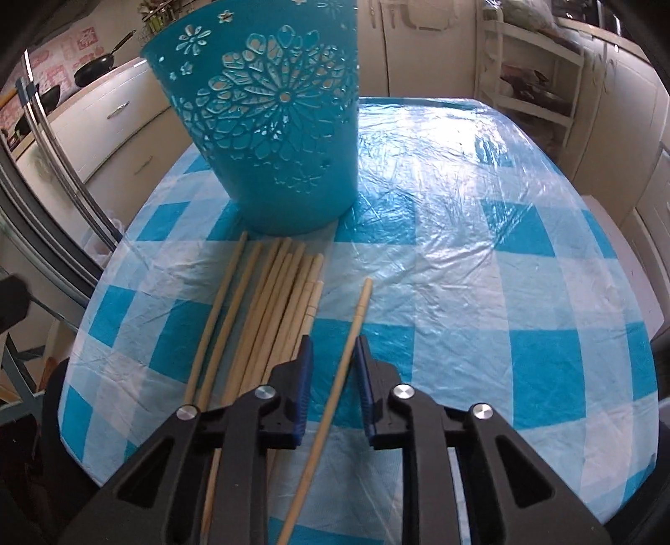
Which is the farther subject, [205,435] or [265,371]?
[265,371]

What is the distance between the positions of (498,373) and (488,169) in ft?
0.619

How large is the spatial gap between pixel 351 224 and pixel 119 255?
0.252 meters

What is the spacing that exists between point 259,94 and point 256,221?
0.095 m

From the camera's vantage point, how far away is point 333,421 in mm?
110

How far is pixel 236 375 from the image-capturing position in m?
0.125

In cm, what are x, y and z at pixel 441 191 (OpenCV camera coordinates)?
(8.7, -7.2, 18.7)

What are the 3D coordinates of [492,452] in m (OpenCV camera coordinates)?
(0.043, 0.046, 0.048)

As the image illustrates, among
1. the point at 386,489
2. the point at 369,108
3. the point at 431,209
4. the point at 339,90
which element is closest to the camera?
the point at 386,489

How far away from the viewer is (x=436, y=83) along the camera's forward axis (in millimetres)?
767

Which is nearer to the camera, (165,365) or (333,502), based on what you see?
(333,502)

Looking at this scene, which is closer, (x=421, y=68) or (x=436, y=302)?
(x=436, y=302)

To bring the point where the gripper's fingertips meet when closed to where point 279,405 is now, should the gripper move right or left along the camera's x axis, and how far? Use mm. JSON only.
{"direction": "left", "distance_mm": 19}

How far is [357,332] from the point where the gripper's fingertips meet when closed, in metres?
0.015

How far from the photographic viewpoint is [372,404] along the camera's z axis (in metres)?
0.077

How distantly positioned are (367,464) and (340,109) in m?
0.180

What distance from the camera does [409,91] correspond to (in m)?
0.834

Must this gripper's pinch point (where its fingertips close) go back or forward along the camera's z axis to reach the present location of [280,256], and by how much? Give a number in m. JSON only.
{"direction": "forward", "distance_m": 0.039}

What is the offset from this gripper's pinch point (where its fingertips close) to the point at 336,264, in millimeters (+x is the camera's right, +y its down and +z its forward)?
(0, -47, 33)

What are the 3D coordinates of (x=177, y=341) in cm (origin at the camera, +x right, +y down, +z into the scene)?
(-10.6, 4.0, 14.6)

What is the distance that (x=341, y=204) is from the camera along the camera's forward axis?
176mm

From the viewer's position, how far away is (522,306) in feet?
0.406

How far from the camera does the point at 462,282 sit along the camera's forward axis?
141 millimetres

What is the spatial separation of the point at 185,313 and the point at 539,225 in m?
0.275

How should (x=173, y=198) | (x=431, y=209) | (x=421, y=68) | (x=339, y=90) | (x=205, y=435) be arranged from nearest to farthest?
(x=205, y=435) → (x=339, y=90) → (x=431, y=209) → (x=173, y=198) → (x=421, y=68)

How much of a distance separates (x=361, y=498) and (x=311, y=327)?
0.310 feet

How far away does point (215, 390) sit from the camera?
4.89 inches
